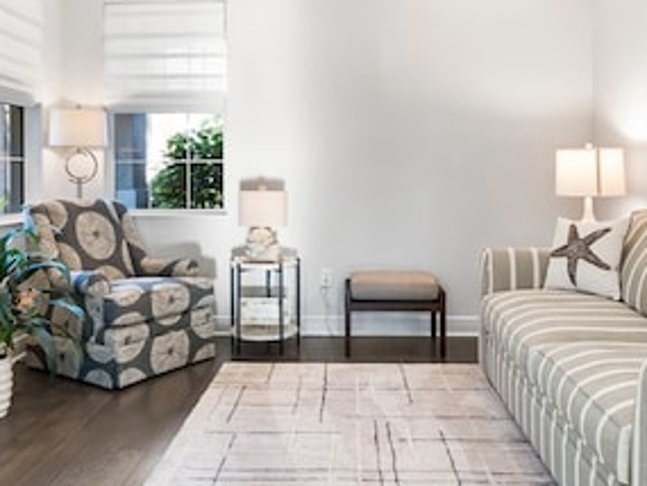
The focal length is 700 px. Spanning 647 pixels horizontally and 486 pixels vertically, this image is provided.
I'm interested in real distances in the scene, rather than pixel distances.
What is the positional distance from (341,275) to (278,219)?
69 cm

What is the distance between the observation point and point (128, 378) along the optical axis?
3.73 meters

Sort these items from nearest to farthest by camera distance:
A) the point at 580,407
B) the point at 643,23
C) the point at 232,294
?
the point at 580,407
the point at 643,23
the point at 232,294

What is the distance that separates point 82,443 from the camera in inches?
118

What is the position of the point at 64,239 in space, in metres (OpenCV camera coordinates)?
(-1.52, -0.03, 4.10)

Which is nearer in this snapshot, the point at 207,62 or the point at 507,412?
the point at 507,412

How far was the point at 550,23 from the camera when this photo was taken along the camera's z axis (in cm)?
469

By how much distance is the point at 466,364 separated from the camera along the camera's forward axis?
4168 millimetres

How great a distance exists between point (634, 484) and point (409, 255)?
10.5ft

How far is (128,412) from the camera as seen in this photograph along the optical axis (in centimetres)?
337

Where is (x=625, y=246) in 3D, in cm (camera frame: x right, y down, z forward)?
(152, 1, 352)

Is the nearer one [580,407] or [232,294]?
[580,407]

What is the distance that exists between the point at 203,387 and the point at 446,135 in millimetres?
2360

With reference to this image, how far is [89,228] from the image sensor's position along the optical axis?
4.26 m

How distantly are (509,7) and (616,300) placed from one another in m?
2.32

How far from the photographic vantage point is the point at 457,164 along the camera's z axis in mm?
4800

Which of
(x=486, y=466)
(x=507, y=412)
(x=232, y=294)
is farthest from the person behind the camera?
(x=232, y=294)

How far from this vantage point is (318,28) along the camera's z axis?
4.74 meters

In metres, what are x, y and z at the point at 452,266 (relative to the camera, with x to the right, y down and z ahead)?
(0.90, 0.15, 4.87)

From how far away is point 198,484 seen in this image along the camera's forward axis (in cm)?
259

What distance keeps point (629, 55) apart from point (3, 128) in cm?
390

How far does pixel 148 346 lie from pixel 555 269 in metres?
2.20

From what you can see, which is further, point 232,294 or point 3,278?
point 232,294
